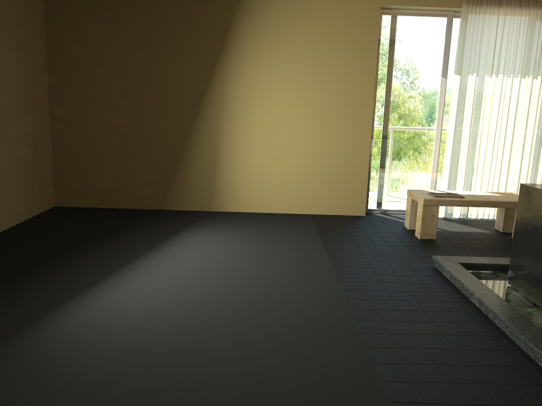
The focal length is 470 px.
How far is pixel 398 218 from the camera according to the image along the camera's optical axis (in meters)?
5.39

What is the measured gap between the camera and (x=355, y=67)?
5.13 meters

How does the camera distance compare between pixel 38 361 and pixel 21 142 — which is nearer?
pixel 38 361

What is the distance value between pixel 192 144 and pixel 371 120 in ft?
6.62

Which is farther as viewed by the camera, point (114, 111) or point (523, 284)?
point (114, 111)

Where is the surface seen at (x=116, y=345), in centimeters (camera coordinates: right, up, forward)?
(-78, -76, 237)

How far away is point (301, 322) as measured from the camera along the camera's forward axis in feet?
8.81

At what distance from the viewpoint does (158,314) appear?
2.72 m

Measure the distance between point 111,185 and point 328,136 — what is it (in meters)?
2.52

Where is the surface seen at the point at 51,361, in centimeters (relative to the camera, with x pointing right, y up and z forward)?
(-103, -78, 220)

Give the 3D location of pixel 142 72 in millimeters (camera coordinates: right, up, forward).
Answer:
(-1397, 1348, 5109)

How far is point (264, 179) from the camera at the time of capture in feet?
17.5

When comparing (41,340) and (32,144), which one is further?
(32,144)

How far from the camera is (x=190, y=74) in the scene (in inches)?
201

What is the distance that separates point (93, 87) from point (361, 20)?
299 centimetres

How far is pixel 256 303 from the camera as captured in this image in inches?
115

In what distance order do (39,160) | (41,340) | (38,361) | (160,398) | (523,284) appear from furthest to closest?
(39,160), (523,284), (41,340), (38,361), (160,398)

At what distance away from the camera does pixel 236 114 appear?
5.21m

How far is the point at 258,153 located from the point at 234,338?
3.07m

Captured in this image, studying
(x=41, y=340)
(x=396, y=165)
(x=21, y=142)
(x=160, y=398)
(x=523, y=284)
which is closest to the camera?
(x=160, y=398)

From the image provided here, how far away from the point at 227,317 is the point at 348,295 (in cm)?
85

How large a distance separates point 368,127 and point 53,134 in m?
3.51

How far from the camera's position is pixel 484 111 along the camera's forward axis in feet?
17.0
